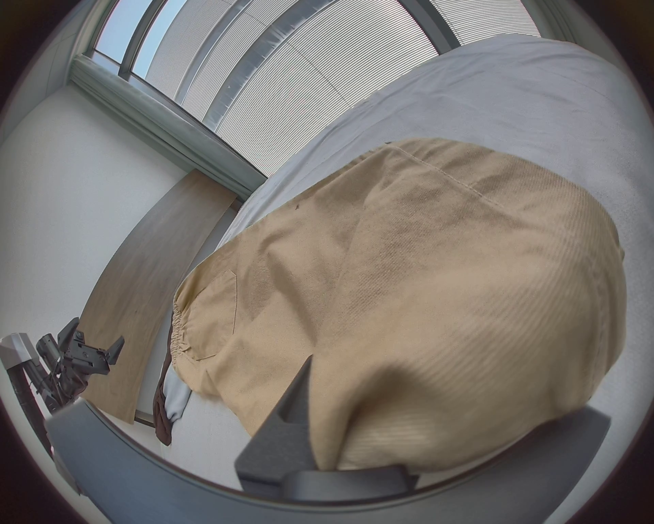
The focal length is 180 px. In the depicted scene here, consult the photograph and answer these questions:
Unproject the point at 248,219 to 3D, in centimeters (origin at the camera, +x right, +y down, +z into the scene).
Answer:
(-28.3, -15.4, 60.1)

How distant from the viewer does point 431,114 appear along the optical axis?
16.0 centimetres

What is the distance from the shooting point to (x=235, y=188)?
112.3 cm

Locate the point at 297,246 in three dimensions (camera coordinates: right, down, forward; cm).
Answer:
(-2.6, -1.4, 15.9)

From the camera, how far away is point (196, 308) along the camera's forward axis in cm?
25.0

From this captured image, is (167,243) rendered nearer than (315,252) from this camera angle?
No

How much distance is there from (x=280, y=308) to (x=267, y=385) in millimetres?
61

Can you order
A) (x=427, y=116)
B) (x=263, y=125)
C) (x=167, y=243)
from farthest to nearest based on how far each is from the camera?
(x=263, y=125)
(x=167, y=243)
(x=427, y=116)

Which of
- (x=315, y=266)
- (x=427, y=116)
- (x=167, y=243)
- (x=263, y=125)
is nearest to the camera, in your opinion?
(x=315, y=266)

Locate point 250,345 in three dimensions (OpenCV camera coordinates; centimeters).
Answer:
(-6.3, 6.9, 13.2)

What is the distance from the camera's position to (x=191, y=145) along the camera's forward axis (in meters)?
0.833

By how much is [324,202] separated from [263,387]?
6.57 inches

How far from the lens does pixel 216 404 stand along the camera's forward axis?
0.161 m

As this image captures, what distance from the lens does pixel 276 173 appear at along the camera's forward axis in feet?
2.981

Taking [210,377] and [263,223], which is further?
[263,223]

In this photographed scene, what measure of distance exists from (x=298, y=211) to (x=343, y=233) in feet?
0.265

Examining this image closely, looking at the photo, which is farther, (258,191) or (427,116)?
(258,191)

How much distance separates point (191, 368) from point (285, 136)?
3.877 ft

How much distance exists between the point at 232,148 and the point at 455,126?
1.332 meters

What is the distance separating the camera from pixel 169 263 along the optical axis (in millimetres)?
744

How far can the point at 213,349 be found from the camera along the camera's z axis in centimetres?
18.7

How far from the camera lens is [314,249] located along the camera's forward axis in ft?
0.477

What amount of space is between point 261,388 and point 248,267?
0.131 metres
